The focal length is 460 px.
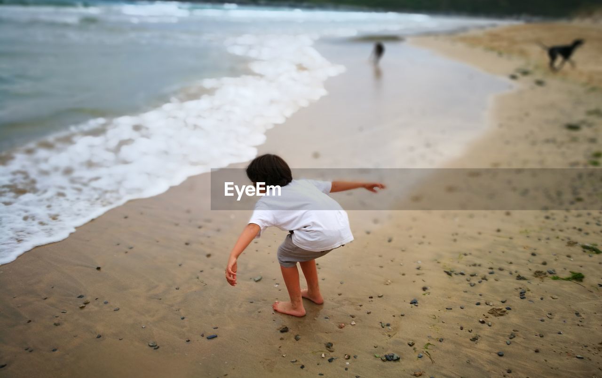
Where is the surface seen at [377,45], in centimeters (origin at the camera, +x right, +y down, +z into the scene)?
(262, -489, 1574)

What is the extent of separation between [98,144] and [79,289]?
3952mm

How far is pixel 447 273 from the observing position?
3.91 m

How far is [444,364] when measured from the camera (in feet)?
9.39

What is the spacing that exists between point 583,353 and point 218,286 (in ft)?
8.61

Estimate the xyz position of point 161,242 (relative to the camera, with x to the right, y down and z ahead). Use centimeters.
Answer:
(-137, 52, 454)

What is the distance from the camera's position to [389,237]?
15.6ft

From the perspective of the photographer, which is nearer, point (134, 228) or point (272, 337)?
point (272, 337)

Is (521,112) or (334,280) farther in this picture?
(521,112)

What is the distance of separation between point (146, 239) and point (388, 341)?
103 inches

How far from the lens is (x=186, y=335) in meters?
3.23

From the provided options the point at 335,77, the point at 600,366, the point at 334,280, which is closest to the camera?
the point at 600,366

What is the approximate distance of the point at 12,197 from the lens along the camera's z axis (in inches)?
210

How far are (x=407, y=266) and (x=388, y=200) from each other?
1.77 metres

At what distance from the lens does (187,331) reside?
3270 mm

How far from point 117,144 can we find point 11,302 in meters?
4.06

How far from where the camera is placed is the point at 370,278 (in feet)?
12.9

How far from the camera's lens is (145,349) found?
3.08 meters

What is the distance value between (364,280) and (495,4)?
214ft

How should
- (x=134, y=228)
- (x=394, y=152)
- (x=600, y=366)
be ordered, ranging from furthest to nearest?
1. (x=394, y=152)
2. (x=134, y=228)
3. (x=600, y=366)

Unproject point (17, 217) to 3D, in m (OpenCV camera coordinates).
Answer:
(-2.98, 0.30, 4.86)

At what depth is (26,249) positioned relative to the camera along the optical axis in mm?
4277

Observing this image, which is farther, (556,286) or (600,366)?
(556,286)
